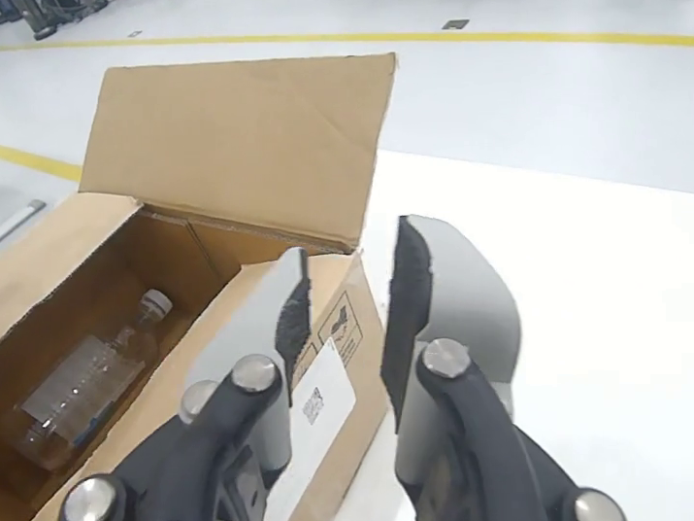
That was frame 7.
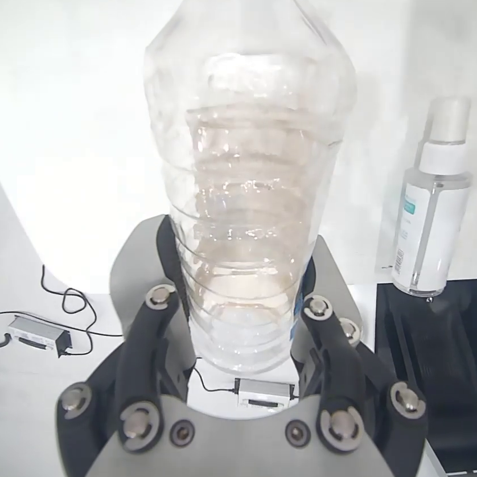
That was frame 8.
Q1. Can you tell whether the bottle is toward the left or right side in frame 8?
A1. Right

